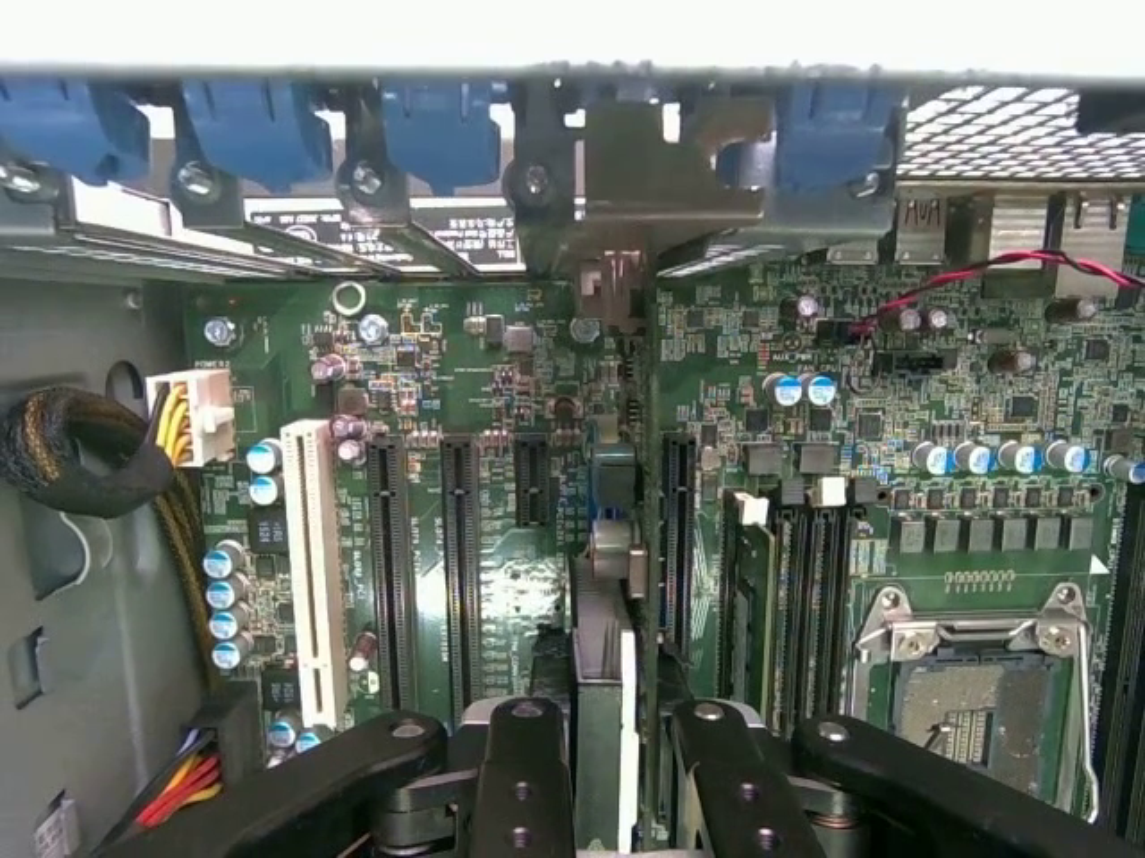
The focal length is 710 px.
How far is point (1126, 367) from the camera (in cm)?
20.6
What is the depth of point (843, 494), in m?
0.190
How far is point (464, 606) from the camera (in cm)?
20.9
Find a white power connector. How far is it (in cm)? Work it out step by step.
Position in the image: (208, 385)
Edges: (186, 370), (198, 464)
Size in the image = √((198 − 186)² + (464 − 370)²) = 95 px
Real size ≈ 2.4 cm
Distance from the camera = focal length × real size / size in the image = 710 × 2.4 / 95 = 17.9 cm
